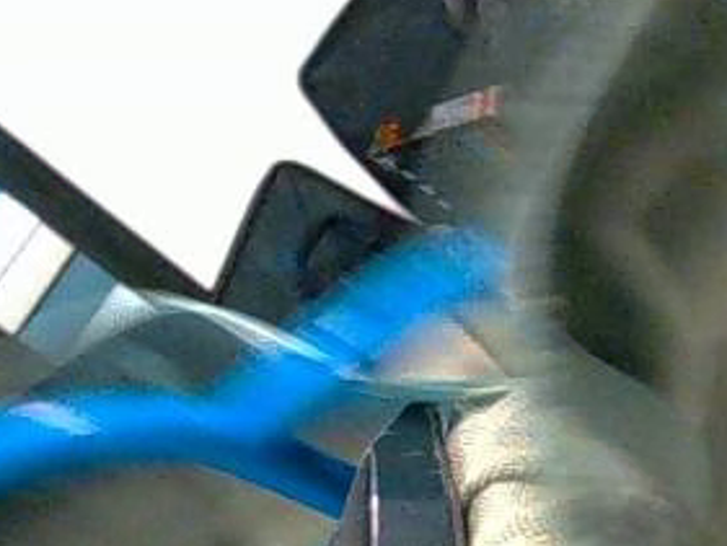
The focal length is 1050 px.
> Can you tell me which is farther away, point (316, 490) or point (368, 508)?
point (316, 490)
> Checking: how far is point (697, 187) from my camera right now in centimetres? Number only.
9.4
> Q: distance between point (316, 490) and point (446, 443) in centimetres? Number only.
2.8
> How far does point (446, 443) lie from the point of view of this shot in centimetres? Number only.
8.7
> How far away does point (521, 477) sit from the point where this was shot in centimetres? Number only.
7.8
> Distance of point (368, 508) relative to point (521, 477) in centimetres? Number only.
1.2
